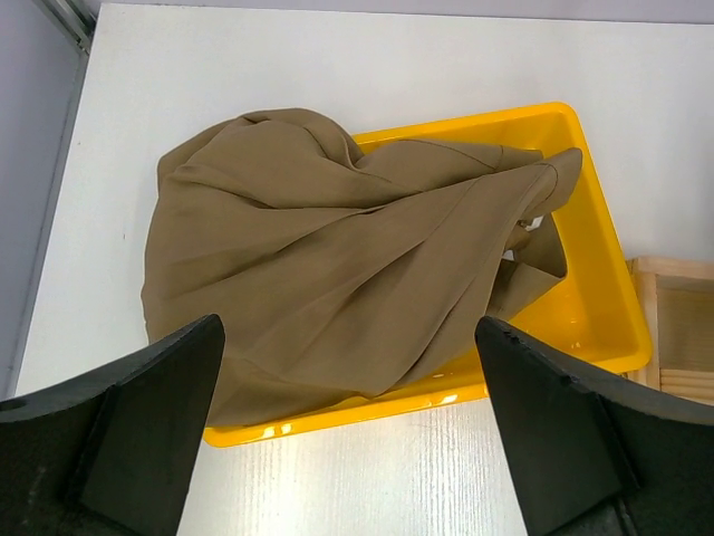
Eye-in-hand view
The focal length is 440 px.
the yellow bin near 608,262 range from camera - 38 centimetres.
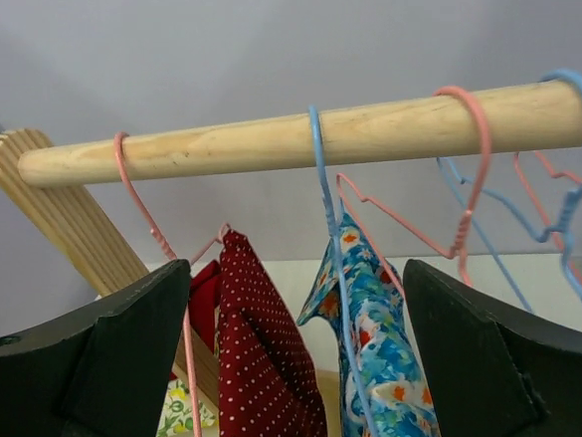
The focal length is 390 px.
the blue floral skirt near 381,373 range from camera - 33 centimetres.
